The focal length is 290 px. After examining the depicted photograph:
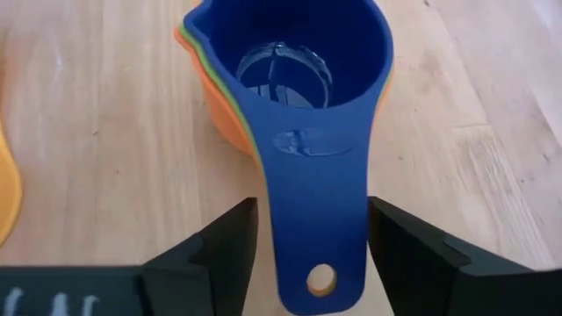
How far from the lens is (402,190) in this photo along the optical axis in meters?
0.154

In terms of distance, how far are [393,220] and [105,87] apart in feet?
0.489

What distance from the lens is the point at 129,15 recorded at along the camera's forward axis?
164mm

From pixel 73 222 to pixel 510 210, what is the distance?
8.81 inches

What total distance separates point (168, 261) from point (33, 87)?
0.139 metres

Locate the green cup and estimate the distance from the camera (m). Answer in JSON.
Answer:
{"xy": [205, 64], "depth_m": 0.094}

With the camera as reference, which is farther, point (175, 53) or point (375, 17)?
point (175, 53)

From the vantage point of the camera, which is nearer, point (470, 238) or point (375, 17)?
point (375, 17)

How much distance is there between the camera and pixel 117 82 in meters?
0.148

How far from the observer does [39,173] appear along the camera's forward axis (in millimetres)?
127

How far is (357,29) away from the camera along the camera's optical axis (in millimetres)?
117

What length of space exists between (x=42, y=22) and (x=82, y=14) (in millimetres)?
19

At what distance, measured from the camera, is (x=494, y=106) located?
0.187m

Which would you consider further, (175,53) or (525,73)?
(525,73)

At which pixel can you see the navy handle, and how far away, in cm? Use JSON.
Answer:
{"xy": [317, 193], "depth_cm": 8.7}

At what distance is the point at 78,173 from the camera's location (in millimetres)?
129

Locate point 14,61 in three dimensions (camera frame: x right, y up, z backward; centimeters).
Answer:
(-13.4, 4.9, -14.3)

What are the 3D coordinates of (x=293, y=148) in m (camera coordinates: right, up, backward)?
(0.004, 0.003, -0.088)

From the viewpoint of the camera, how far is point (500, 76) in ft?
0.650

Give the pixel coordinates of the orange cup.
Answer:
(223, 118)
